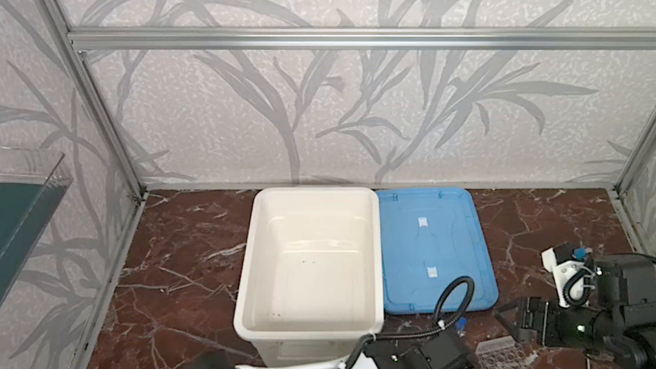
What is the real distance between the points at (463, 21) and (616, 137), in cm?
48.7
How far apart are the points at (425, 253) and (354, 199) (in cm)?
21.7
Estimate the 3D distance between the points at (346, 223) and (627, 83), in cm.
65.9
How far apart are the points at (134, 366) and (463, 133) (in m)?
0.84
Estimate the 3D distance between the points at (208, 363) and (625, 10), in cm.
96.0
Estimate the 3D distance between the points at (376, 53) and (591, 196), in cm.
62.4
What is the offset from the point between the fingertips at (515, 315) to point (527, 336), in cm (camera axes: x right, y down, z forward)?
-1.2, 1.5, -9.0
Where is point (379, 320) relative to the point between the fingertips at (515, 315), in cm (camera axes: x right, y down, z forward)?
-21.4, 0.9, 1.0
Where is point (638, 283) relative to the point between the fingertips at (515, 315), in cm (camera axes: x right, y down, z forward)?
8.2, -7.1, -20.2
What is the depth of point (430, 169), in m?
1.25
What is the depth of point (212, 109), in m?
1.11
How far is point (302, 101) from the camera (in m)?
1.10
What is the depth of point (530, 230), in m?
1.16
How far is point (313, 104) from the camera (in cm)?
110.6
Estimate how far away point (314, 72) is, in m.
1.05
